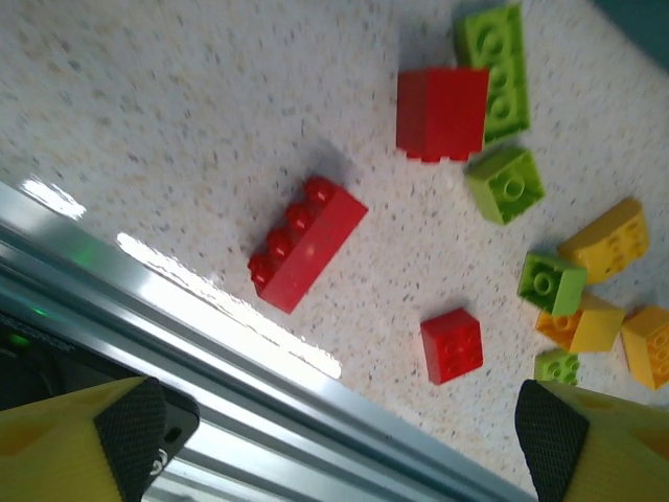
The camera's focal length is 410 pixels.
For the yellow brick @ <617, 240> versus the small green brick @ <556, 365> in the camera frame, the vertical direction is up.
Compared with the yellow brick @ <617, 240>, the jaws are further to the left in the image.
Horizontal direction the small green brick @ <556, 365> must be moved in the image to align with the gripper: left.
